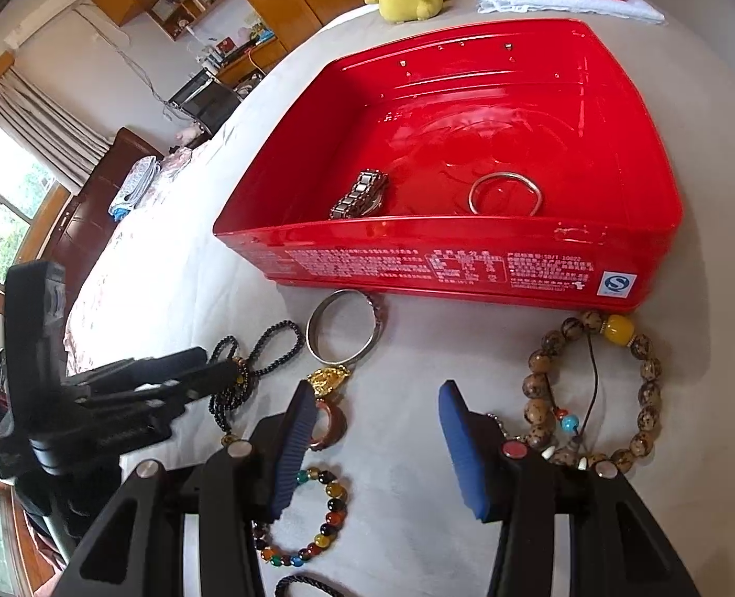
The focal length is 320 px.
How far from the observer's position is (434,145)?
9.04 inches

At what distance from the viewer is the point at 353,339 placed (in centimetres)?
18.5

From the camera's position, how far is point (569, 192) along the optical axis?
0.16m

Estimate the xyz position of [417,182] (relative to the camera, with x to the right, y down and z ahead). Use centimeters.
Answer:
(3.6, -8.4, 21.9)

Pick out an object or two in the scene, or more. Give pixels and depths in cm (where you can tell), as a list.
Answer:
- silver ring (505,194)
- multicoloured bead bracelet (318,518)
- red tray (428,266): 14.2 cm
- wooden bead bracelet (595,385)
- metal watch (361,196): 21.3 cm
- folded white towel (570,4)

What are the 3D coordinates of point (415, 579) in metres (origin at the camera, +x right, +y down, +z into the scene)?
(0.022, 0.132, 0.106)

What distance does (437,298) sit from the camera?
0.17 meters

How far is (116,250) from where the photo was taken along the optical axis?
157.4 centimetres

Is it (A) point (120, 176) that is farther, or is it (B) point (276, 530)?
(A) point (120, 176)

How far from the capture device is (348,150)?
0.28m

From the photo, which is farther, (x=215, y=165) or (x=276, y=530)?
(x=215, y=165)

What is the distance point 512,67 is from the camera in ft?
0.68

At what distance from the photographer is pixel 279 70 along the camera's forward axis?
0.60 metres

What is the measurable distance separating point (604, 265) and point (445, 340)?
0.09 m

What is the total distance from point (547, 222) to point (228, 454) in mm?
116

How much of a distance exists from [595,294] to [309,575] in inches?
8.03

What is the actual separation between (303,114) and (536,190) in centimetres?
20.1
